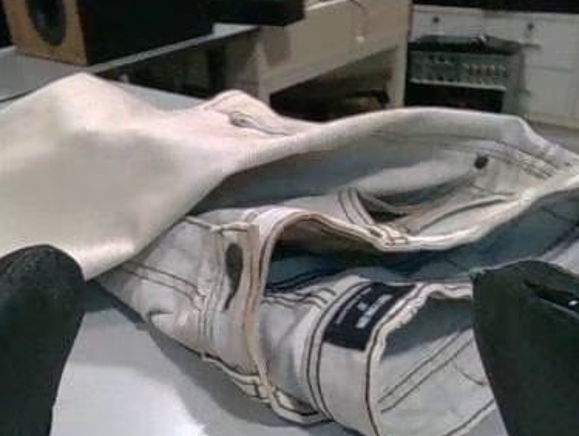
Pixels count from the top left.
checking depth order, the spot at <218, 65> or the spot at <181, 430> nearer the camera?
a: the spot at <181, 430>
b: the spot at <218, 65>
a
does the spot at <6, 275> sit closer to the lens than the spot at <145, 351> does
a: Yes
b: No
a
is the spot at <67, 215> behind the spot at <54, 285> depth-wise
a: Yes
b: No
a
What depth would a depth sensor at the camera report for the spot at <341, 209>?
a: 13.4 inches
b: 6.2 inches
a
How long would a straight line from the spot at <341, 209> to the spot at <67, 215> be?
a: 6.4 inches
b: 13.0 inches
a
